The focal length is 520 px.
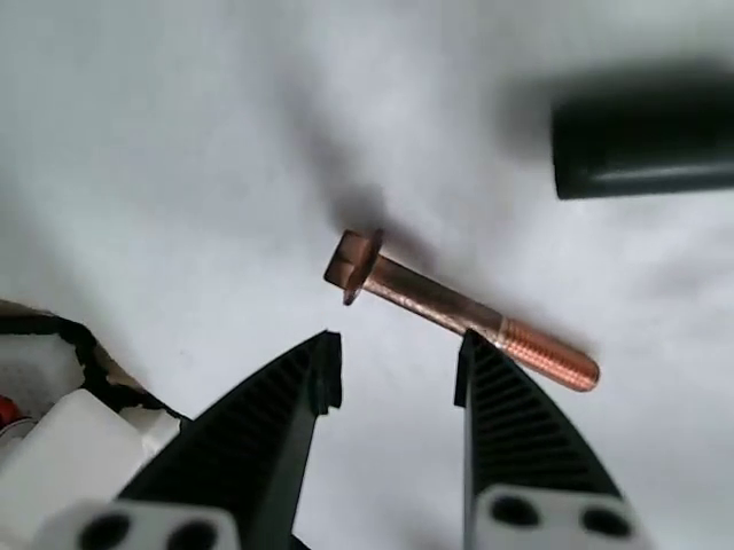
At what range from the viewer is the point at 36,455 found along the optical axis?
191 millimetres

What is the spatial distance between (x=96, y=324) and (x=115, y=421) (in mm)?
43

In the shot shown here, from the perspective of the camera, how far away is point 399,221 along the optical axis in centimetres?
13.4

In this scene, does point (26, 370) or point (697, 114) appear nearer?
point (697, 114)

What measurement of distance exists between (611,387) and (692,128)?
0.08 m

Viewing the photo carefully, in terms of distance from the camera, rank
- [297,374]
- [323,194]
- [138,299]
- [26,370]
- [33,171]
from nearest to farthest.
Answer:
[297,374] < [323,194] < [33,171] < [138,299] < [26,370]

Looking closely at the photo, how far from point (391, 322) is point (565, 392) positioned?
5.4cm

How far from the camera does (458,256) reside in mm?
135

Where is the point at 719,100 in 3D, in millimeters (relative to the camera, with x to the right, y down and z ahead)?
(56, -28, 82)

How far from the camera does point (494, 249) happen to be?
130 millimetres

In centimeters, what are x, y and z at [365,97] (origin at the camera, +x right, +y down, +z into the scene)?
(-0.1, -4.0, 11.7)

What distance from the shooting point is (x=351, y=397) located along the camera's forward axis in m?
0.18

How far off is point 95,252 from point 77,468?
8.5cm

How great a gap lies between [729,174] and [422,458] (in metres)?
0.14

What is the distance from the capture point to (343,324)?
0.537 feet

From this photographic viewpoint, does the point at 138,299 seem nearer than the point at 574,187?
No

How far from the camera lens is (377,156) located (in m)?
0.12

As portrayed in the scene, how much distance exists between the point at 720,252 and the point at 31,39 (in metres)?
0.18

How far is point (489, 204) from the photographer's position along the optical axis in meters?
0.12

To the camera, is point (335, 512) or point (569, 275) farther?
point (335, 512)

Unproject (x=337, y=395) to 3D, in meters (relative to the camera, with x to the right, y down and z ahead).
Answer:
(-0.007, 0.030, 0.128)

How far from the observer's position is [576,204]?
11.6 cm

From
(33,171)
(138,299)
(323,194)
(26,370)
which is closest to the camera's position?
(323,194)
